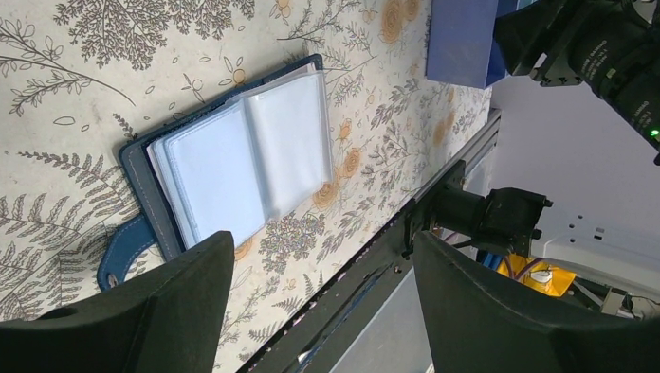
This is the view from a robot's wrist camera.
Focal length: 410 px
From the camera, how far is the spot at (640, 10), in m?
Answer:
0.318 m
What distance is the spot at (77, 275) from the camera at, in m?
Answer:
0.205 m
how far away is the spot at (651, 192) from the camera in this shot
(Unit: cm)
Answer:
71.3 cm
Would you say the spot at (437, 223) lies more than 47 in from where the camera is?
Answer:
Nope
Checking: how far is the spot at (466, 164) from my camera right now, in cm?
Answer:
69.8 cm
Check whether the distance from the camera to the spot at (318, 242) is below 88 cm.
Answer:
Yep
